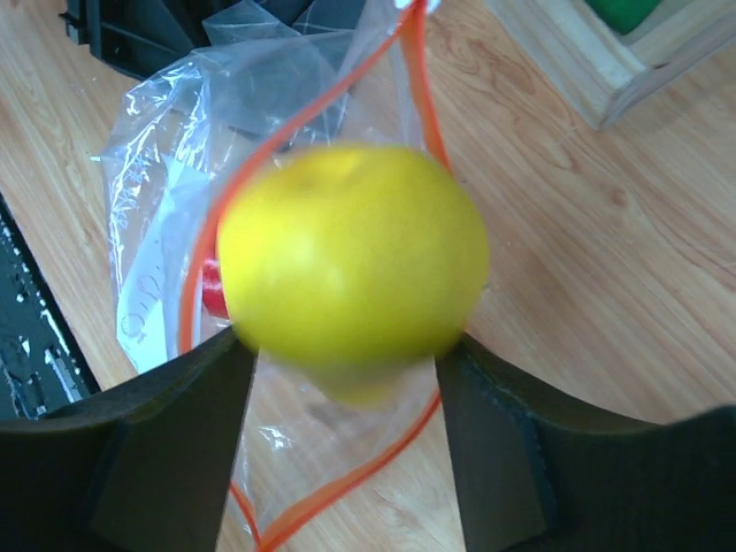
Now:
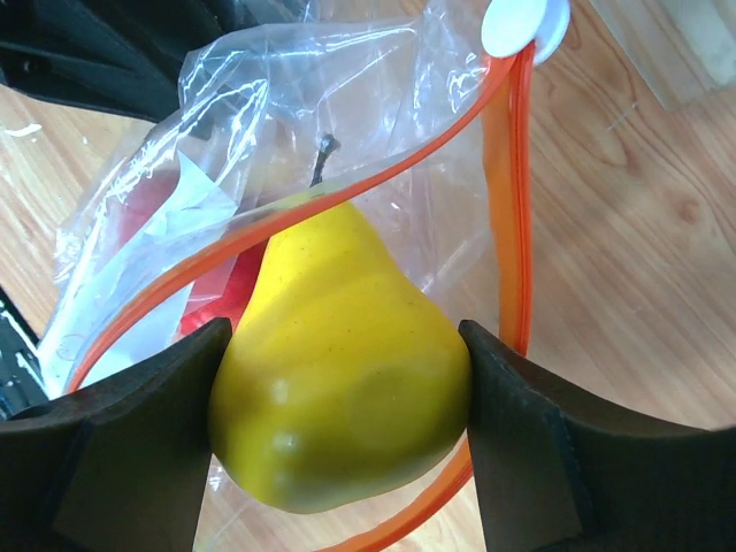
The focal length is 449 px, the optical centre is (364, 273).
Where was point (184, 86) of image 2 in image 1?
moved
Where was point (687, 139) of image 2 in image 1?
[611, 149]
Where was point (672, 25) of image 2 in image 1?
[583, 58]
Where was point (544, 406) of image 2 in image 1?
on the gripper
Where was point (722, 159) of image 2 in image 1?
[636, 162]
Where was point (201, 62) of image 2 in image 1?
moved
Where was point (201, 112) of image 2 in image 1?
moved
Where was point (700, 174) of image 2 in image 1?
[623, 172]
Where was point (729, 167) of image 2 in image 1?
[641, 167]
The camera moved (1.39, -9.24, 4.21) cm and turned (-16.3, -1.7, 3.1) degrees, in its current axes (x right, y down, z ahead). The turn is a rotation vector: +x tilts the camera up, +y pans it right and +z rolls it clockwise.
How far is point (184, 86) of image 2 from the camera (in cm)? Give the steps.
Same point in image 1: it moved, so can't triangulate
Depth by eye ≈ 17.3 cm
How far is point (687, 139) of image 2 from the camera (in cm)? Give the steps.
Same point in image 1: (611, 149)
Lens distortion: small
With the camera's turn undone = (611, 149) rotated by (16.3, 1.7, -3.1) degrees = (653, -26)
Disparity in y = -26 − 139 = -165 px
Pixels from centre = -26 − 273 = -299 px
Depth = (focal length × move down − pixels from centre × move ahead) ÷ disparity = (449 × (-9.24) − (-299) × 4.21) ÷ (-165) = (-4148.76 − (-1258.79)) ÷ (-165) = -2889.97 ÷ (-165) = 17.5 cm
